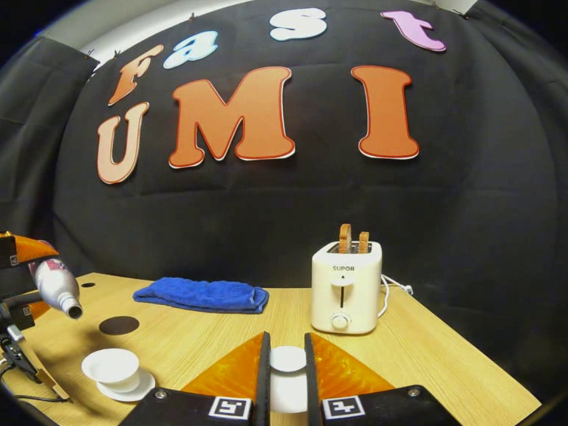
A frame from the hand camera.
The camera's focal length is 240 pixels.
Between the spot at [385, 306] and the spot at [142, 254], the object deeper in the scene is the spot at [142, 254].
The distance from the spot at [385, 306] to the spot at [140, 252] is 31.4 inches.
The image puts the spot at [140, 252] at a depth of 29.0 inches.
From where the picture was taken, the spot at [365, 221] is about 23.5 inches away.
